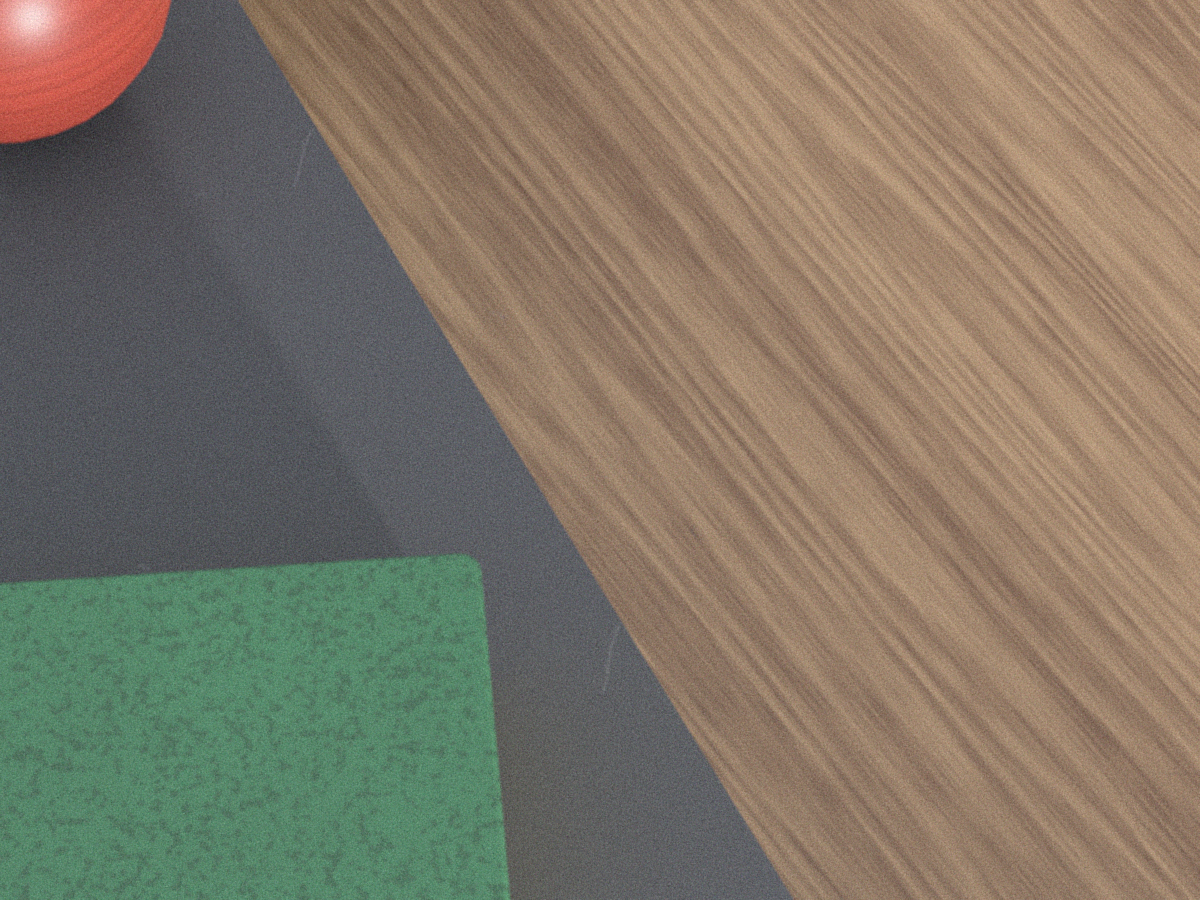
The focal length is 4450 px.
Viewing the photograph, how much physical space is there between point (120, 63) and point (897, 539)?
0.26 meters

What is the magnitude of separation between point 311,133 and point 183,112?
0.03 metres

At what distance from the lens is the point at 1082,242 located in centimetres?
106.0

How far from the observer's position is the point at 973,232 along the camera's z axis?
41.78 inches

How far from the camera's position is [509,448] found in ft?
2.67

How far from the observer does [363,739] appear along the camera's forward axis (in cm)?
73.4

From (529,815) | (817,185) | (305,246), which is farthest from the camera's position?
(817,185)

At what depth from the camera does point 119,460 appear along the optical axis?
81.1 centimetres

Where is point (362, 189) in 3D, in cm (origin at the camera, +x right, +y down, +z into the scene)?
(-5.7, -6.2, 106.6)

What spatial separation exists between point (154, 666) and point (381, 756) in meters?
0.04

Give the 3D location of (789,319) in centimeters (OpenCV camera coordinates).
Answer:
(4.4, -3.1, 104.6)

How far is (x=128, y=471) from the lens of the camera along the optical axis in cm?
81.0

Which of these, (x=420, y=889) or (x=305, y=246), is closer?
(x=420, y=889)

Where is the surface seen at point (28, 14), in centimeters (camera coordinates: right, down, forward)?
(-10.3, -7.9, 80.5)

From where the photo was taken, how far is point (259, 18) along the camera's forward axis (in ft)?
3.60

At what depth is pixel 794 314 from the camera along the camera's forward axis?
1046 millimetres

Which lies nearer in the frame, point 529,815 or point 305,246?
point 529,815

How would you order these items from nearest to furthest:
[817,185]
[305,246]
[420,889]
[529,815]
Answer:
[420,889]
[529,815]
[305,246]
[817,185]

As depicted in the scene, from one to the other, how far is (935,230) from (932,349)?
0.04m

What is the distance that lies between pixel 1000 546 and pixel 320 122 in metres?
0.20

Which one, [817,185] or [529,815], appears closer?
[529,815]

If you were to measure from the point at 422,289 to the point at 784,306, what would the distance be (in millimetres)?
85

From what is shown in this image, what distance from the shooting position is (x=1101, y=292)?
1052mm
